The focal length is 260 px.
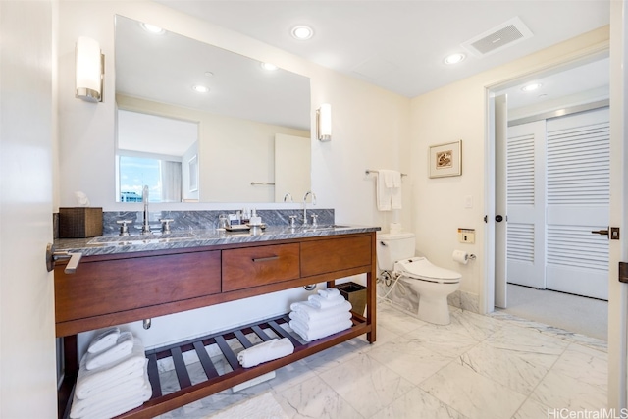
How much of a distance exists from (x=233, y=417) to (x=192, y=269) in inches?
28.7

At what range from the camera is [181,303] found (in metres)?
1.13

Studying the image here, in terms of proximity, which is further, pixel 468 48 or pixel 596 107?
pixel 596 107

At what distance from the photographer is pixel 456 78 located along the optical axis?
8.15 ft

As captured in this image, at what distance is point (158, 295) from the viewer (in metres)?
1.08

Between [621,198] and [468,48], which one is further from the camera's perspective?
[468,48]

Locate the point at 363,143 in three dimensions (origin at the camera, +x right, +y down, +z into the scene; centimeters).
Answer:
(48, -64, 254)

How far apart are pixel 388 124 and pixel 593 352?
2366 mm

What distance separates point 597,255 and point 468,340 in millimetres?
2014

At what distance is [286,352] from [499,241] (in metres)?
2.27

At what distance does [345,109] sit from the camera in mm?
2416

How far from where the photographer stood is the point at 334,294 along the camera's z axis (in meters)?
1.78

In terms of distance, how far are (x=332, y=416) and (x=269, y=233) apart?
0.94 m

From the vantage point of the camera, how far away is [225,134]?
72.2 inches

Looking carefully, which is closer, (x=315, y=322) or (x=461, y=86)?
(x=315, y=322)

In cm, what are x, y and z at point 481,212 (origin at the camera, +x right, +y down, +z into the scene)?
(152, 3, 236)

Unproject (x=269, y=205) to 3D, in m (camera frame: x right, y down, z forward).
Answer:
(-0.34, -0.03, 2.01)

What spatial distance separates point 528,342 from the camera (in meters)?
1.87

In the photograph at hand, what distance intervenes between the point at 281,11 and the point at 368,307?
6.76 feet

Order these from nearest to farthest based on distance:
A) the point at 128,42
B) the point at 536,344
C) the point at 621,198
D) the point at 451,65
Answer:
the point at 621,198, the point at 128,42, the point at 536,344, the point at 451,65

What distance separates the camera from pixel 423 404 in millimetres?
1300

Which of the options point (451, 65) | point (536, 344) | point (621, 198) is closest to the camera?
point (621, 198)

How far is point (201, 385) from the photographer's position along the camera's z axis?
1.22 metres
